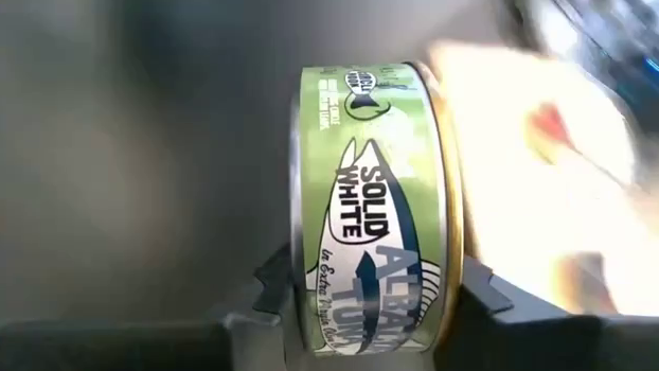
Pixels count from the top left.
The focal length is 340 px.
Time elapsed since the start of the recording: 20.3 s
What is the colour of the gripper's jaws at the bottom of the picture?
The gripper's jaws are black.
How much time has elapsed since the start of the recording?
The time elapsed since the start of the recording is 20.3 seconds.
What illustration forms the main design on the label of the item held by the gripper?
A large fish
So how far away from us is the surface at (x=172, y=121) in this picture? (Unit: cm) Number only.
19.7
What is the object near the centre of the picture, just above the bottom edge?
It is a can of solid white albacore tuna.
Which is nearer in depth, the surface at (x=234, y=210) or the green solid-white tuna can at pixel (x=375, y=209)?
green solid-white tuna can at pixel (x=375, y=209)
